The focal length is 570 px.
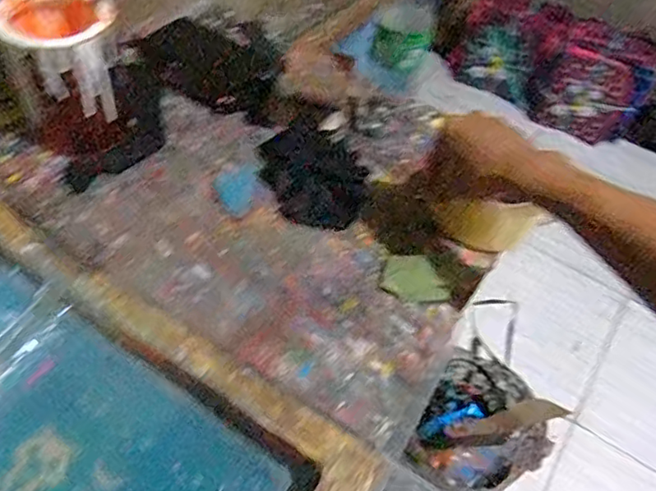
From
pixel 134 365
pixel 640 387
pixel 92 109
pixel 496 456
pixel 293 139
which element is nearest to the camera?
pixel 134 365

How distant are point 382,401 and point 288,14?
75.8cm

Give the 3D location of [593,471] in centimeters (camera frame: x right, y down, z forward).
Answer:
(49.0, 41.9, 108.0)

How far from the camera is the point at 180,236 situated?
0.550 meters

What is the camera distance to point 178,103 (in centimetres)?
67.1

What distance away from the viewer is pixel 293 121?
0.640m

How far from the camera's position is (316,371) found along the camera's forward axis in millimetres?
479

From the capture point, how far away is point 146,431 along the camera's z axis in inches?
16.94

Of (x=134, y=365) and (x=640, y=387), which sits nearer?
(x=134, y=365)

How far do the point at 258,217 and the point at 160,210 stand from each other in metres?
0.098

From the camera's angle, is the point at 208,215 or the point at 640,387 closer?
the point at 208,215

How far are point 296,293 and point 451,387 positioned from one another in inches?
21.23

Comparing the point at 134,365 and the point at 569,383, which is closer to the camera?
the point at 134,365

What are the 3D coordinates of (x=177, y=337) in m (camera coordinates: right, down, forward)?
(-0.119, 0.073, 0.444)

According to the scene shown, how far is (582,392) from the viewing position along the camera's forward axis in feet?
4.011

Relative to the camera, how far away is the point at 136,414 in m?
0.437

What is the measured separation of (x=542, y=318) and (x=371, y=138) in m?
0.771

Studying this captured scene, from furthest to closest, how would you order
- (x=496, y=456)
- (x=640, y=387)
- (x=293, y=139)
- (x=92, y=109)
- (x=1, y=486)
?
(x=640, y=387) > (x=496, y=456) > (x=293, y=139) > (x=92, y=109) > (x=1, y=486)

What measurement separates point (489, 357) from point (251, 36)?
0.621 metres

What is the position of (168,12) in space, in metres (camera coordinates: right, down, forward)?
(-0.212, -0.309, 0.760)

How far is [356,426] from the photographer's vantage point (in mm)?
458

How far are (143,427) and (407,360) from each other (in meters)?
0.225

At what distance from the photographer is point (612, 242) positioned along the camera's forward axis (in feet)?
1.392
